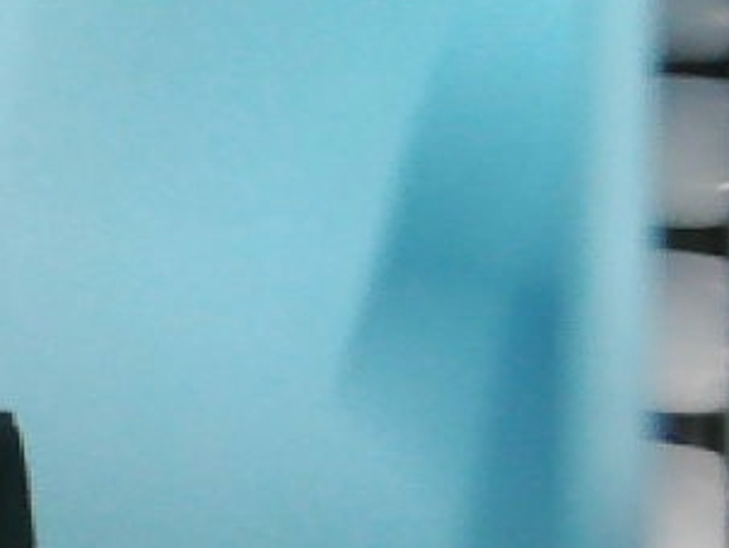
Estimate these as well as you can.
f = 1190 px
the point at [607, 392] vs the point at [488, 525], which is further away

the point at [488, 525]

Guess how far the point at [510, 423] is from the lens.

212 mm

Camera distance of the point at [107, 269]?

210 mm

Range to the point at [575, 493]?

211 mm

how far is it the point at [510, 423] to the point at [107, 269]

75 mm

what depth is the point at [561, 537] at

211 mm

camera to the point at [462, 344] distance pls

212 mm

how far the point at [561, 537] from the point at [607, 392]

78 mm

